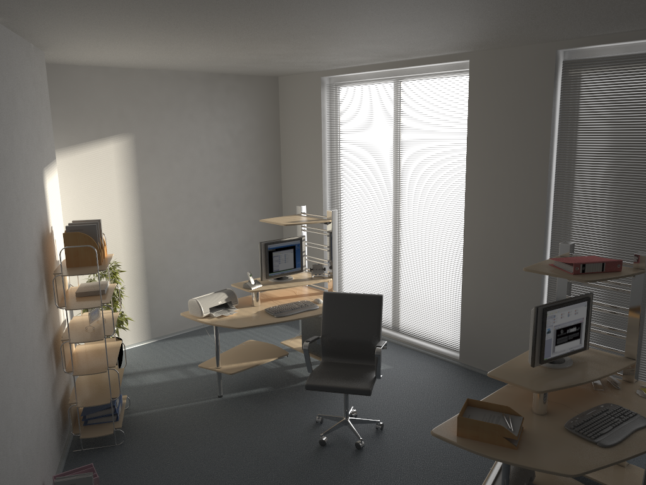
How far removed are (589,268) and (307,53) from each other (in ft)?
9.73

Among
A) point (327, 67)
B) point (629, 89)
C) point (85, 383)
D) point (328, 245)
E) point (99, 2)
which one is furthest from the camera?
point (327, 67)

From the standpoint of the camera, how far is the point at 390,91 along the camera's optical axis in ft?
19.7

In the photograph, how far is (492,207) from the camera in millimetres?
5083

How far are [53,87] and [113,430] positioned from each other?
3247 millimetres

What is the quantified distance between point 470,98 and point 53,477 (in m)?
4.42

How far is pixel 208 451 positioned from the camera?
4.18 metres

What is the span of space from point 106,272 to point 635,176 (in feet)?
16.5

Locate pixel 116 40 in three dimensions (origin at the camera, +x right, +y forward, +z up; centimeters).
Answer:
(-148, 402, 145)

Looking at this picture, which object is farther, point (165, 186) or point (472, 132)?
point (165, 186)

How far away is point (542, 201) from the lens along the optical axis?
4719mm

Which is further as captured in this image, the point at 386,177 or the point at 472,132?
the point at 386,177

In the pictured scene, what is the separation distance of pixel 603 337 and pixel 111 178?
192 inches

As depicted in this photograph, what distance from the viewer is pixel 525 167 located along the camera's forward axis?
4788mm

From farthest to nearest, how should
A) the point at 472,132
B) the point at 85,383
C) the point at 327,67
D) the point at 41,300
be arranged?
1. the point at 327,67
2. the point at 472,132
3. the point at 85,383
4. the point at 41,300

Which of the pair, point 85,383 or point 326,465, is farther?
point 85,383

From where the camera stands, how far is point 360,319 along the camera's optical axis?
4436 millimetres

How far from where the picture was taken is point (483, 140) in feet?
16.6

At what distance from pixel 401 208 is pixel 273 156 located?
6.48 ft

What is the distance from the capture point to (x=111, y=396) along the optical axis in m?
4.22

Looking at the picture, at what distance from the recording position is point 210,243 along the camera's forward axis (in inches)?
265

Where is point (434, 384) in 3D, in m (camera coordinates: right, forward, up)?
(1.04, 5.20, -1.32)

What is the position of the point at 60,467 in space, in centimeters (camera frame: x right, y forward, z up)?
(-186, 397, -159)
